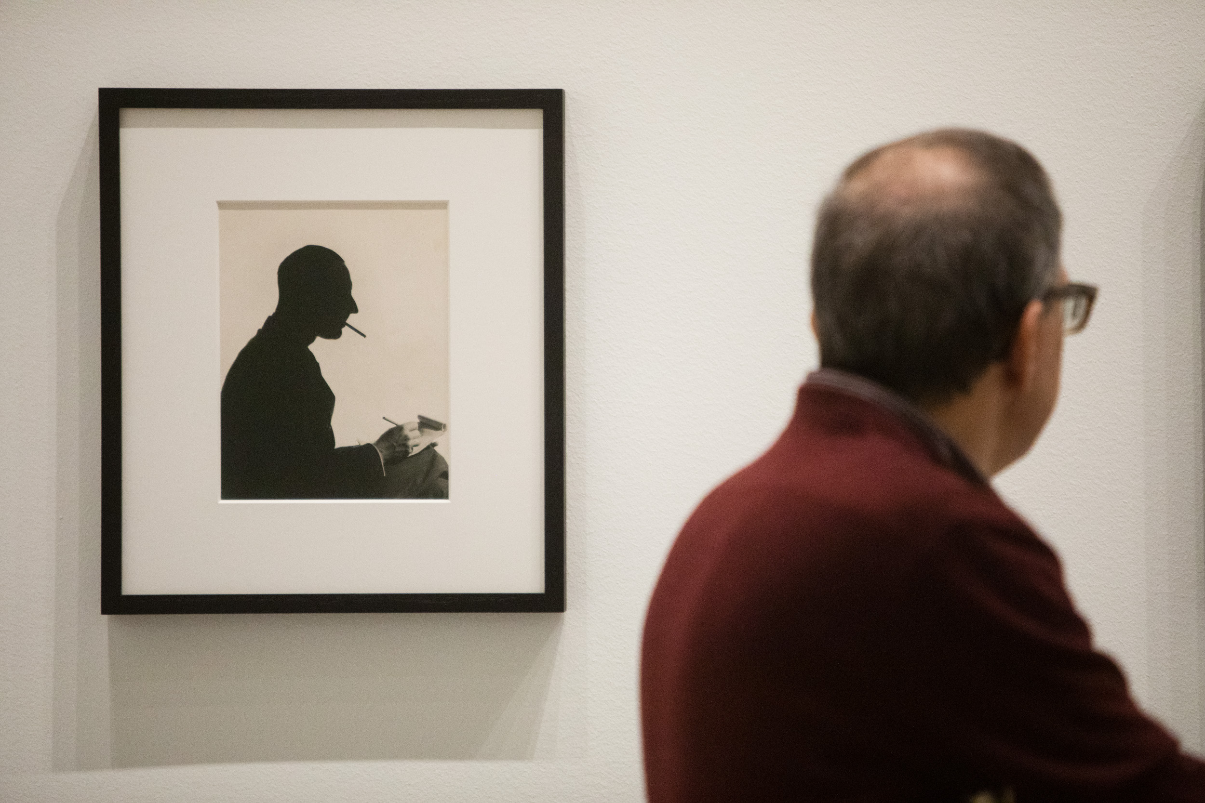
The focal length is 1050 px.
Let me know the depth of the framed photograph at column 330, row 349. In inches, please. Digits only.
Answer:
40.2
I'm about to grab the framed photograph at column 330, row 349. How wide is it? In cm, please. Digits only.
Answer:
44.2
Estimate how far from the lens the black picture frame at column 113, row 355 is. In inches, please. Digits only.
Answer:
39.6
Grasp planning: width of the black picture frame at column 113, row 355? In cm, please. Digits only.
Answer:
44.0
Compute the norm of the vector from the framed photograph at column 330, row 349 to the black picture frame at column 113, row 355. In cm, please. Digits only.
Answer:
20.4
